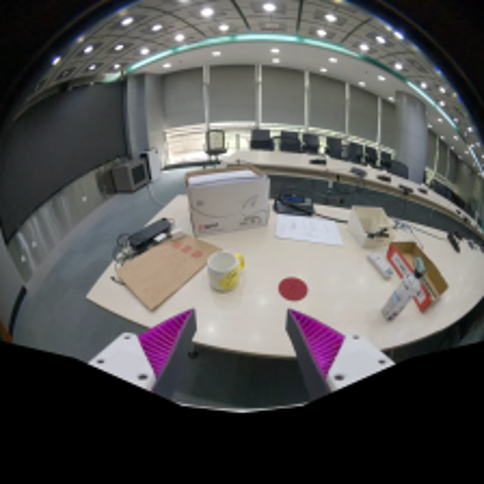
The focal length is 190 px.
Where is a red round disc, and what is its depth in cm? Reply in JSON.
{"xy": [290, 288], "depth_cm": 54.6}
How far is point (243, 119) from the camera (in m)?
4.433
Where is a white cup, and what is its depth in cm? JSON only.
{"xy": [230, 275], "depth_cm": 50.6}
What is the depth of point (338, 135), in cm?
453.8
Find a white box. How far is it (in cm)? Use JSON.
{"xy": [364, 221], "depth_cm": 74.0}
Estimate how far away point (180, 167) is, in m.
4.922
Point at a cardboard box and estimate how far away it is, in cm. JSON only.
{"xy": [227, 206], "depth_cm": 71.5}
